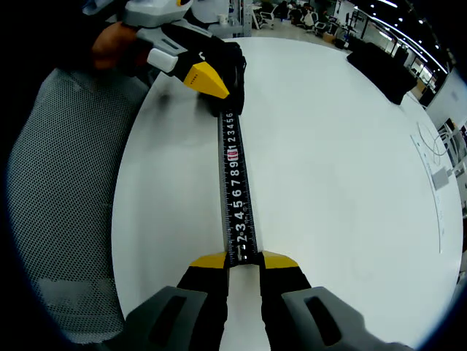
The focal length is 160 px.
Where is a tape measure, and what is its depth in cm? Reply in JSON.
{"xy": [238, 224], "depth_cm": 12.3}
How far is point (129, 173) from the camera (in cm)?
16.2
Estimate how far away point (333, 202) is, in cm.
13.8
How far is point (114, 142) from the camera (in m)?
0.186
